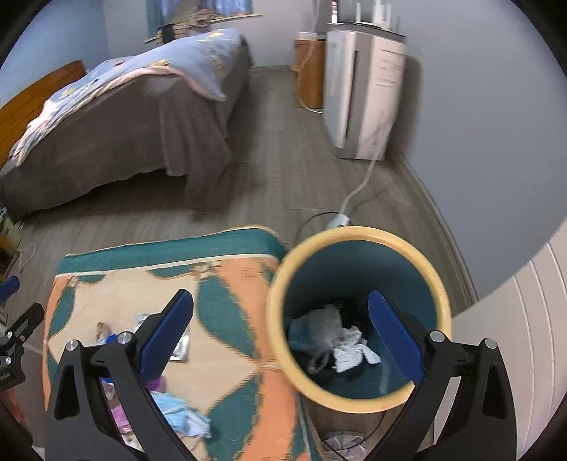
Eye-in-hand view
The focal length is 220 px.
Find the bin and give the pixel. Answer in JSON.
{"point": [358, 233]}
